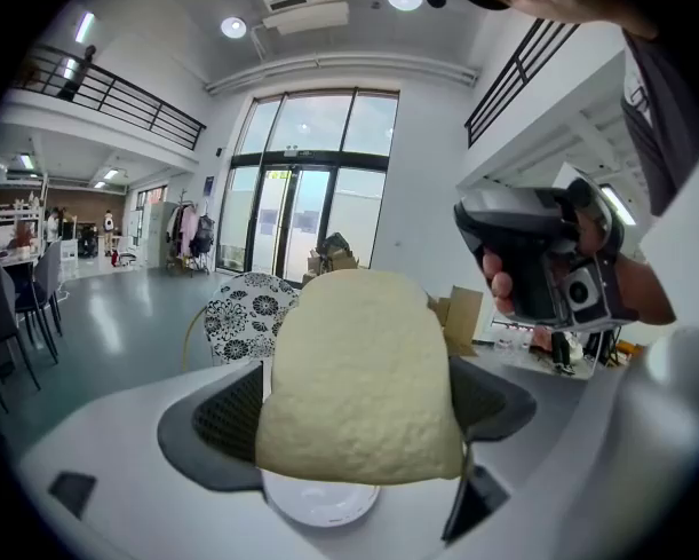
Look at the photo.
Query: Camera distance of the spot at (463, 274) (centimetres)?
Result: Roughly 250.4 centimetres.
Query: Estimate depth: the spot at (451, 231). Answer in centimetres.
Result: Roughly 244.2 centimetres.
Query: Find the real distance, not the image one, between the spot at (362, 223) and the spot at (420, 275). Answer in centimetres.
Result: Roughly 132.6 centimetres.
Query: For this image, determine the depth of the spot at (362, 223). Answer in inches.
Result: Roughly 115.4 inches.
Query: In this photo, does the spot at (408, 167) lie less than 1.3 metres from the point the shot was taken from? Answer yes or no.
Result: No.
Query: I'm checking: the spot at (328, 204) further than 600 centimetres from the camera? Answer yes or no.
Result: No.
